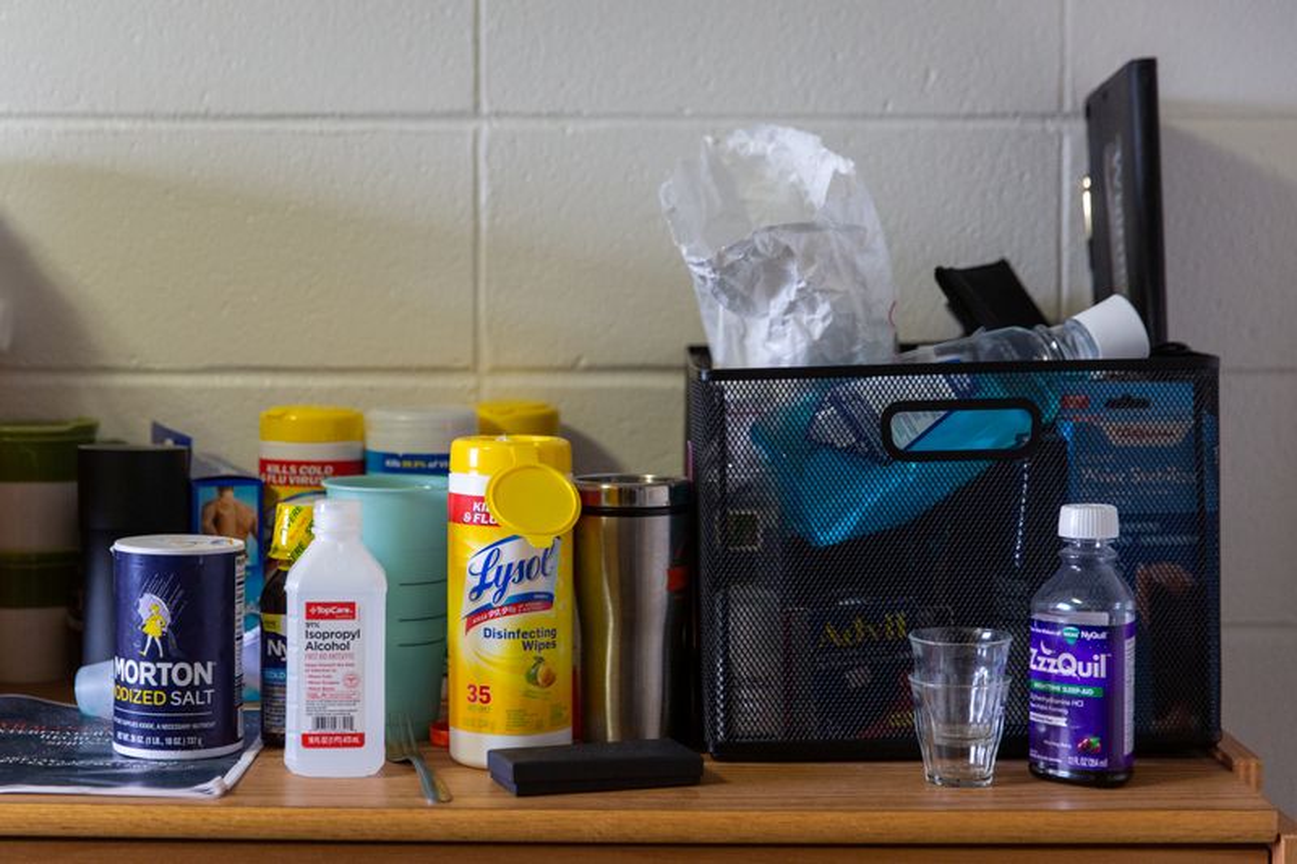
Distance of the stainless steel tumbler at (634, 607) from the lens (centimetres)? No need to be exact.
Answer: ~148 centimetres
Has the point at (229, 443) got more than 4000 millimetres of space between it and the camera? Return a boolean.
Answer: False
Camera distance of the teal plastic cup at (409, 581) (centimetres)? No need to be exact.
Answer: ~149 centimetres
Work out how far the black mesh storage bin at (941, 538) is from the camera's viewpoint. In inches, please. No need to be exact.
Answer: ~57 inches
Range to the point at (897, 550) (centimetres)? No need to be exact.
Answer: ~145 centimetres
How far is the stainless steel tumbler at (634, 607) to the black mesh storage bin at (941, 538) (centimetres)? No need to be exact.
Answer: ~21 centimetres
